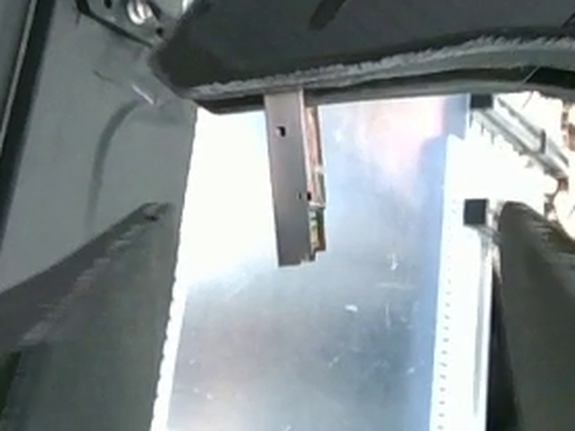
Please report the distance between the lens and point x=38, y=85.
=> 0.409 meters
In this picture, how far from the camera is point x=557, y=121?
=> 1.004 meters
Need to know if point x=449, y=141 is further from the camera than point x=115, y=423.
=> yep
